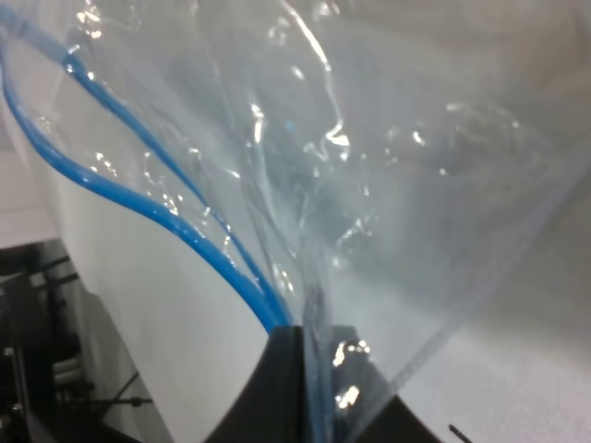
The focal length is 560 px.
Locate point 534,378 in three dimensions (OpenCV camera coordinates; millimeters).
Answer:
(39, 26, 94)

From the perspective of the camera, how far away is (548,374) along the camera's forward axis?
0.096m

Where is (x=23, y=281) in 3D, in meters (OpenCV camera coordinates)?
(-0.275, 0.059, 0.570)

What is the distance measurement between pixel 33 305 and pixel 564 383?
1.819ft

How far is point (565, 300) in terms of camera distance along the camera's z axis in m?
0.104

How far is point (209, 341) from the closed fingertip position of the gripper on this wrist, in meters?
0.153

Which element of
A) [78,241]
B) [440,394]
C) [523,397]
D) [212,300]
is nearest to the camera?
[523,397]

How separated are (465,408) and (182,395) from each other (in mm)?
220

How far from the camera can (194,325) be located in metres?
0.277

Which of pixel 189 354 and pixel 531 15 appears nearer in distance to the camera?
pixel 531 15

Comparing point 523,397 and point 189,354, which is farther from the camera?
point 189,354

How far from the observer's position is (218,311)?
24.8 cm

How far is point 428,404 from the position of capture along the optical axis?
14.4cm

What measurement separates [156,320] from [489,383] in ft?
0.811

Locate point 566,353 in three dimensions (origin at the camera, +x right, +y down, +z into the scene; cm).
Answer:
(5.0, 2.4, 10.6)

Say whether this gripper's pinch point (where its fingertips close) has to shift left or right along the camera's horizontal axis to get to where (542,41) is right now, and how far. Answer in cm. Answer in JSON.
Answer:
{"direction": "right", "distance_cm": 4.1}

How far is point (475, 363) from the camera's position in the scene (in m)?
0.126

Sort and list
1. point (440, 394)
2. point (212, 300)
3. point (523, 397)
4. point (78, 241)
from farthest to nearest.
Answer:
point (78, 241)
point (212, 300)
point (440, 394)
point (523, 397)

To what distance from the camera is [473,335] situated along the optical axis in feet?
0.413

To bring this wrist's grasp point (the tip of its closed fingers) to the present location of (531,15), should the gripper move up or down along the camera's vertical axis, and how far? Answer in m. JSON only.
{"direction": "up", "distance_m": 0.067}

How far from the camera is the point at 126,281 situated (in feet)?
1.217

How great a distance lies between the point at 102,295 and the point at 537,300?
0.387 m

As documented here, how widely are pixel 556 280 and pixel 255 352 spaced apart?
0.142m

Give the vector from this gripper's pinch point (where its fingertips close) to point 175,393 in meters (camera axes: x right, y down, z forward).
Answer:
(-0.073, 0.070, 0.209)

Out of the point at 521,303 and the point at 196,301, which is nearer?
the point at 521,303

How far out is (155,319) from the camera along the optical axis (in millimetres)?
332

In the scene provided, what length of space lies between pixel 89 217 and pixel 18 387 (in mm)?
212
